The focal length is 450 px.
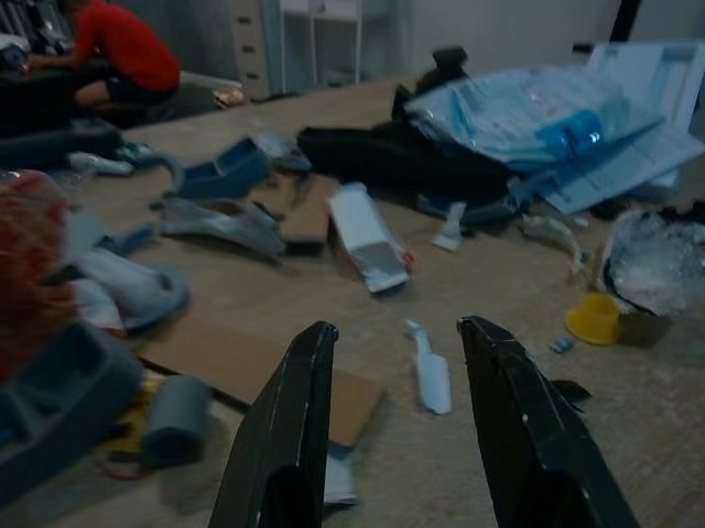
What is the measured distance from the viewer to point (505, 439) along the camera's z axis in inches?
3.19

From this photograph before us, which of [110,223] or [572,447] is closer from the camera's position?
[572,447]

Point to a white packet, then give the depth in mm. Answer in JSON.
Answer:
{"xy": [368, 237], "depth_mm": 337}

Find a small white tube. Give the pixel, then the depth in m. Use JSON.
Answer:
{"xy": [429, 381], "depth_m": 0.256}

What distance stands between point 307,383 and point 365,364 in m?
0.19

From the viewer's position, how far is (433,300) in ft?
1.04

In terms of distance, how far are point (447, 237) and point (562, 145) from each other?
0.13 m

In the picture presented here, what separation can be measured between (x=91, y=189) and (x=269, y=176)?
18.7 centimetres

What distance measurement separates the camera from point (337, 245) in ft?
1.22

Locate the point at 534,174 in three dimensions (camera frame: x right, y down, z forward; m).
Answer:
(0.151, -0.080, 0.400)

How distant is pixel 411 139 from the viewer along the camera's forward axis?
1.493ft

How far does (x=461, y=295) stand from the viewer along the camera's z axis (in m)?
0.32

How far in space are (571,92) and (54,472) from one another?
1.568 feet

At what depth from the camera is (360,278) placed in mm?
338

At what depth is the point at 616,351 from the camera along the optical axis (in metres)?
0.27

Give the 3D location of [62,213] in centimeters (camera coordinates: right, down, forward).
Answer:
(-17.7, -3.0, 26.9)

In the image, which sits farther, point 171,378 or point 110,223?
point 110,223

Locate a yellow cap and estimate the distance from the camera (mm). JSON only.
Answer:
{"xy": [593, 318], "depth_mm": 280}

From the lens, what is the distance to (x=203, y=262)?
36.1 centimetres

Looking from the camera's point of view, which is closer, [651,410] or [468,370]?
[468,370]

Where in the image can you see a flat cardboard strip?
(264, 369)
